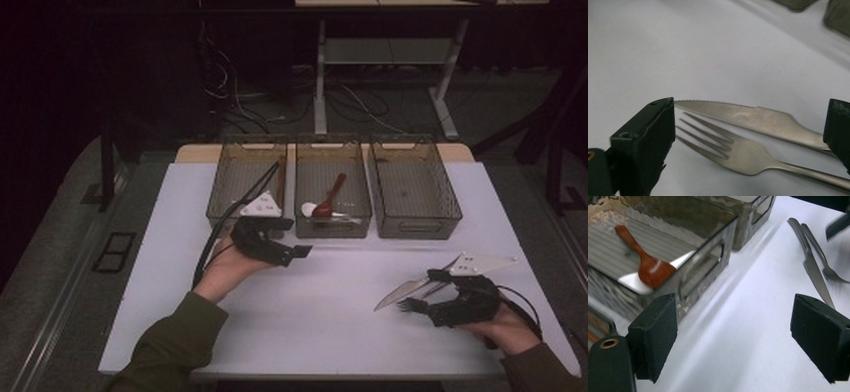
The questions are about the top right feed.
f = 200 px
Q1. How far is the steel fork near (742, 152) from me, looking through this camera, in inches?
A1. 5.3 inches, roughly.

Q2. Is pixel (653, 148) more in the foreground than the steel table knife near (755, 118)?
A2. yes

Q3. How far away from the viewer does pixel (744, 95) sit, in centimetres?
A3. Somewhere near 16.0 centimetres.

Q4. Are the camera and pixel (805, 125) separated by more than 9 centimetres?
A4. yes

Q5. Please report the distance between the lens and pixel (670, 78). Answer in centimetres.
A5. Maybe 18.3 centimetres.

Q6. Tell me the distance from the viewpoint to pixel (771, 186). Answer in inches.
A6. 4.8 inches or so.

